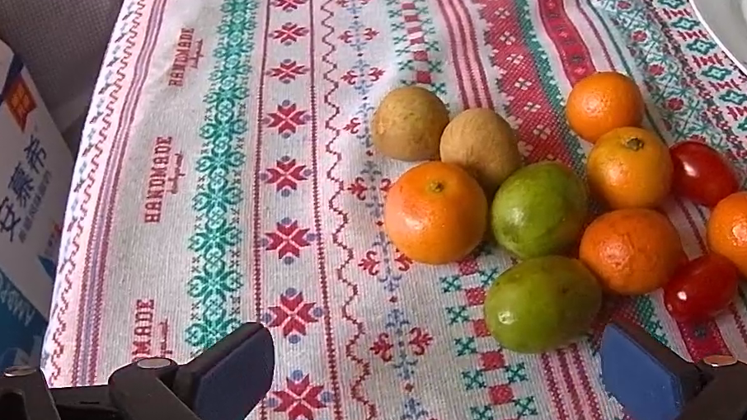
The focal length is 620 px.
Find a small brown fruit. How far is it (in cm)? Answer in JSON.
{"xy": [410, 120], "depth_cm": 20.6}
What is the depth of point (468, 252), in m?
0.190
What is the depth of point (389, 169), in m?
0.224
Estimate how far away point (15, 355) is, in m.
0.383
